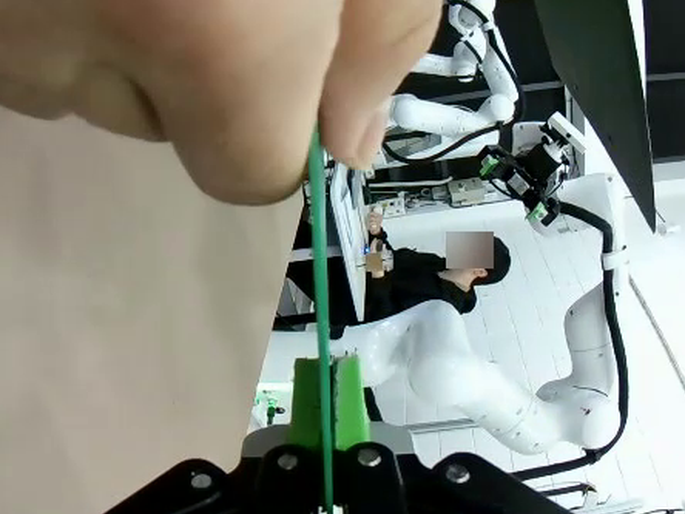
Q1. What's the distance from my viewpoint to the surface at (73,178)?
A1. The camera is 12.8 inches from the surface at (73,178).

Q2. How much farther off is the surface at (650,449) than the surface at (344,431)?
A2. Close to 96.2 inches.

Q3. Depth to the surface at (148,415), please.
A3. 14.9 inches from the camera.

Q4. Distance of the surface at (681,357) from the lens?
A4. The surface at (681,357) sits about 116.7 inches away.

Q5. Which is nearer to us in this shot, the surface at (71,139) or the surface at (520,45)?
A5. The surface at (71,139) is closer to the camera.

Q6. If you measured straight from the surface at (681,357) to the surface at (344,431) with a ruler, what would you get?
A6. Estimated: 140.5 inches.

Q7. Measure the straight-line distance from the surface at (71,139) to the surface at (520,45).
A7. Close to 187.1 inches.

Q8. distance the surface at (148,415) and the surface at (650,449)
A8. That's roughly 116.8 inches.

